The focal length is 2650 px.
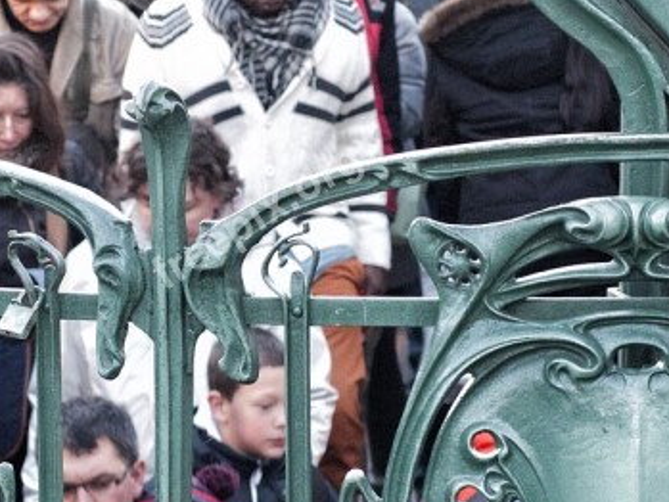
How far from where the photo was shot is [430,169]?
359 centimetres

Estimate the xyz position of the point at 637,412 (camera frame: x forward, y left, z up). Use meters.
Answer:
(3.50, -0.40, -0.21)

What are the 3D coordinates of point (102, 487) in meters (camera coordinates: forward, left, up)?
(5.30, 0.46, -0.47)

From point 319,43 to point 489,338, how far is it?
146 inches

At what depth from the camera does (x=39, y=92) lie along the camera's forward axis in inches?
254

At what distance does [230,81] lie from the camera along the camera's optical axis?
279 inches

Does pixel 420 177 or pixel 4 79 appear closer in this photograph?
pixel 420 177

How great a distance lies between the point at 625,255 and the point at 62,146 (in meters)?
3.18

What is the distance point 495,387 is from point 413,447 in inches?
5.4

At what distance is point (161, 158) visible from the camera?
365cm

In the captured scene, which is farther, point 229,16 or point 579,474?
point 229,16

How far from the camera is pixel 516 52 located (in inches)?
300

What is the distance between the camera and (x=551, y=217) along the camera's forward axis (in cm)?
351

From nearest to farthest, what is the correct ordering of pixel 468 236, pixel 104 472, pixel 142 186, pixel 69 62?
pixel 468 236, pixel 104 472, pixel 142 186, pixel 69 62

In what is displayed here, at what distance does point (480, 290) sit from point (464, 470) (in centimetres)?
24

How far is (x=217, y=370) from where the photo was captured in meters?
5.59

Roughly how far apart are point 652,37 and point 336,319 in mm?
765

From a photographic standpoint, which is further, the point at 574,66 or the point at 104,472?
the point at 574,66

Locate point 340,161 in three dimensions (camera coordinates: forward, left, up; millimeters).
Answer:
(7254, -16, 244)

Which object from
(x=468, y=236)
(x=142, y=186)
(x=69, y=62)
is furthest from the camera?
(x=69, y=62)

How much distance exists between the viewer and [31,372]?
613 cm

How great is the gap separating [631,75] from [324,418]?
2400mm

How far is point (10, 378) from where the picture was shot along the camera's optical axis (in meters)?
6.00
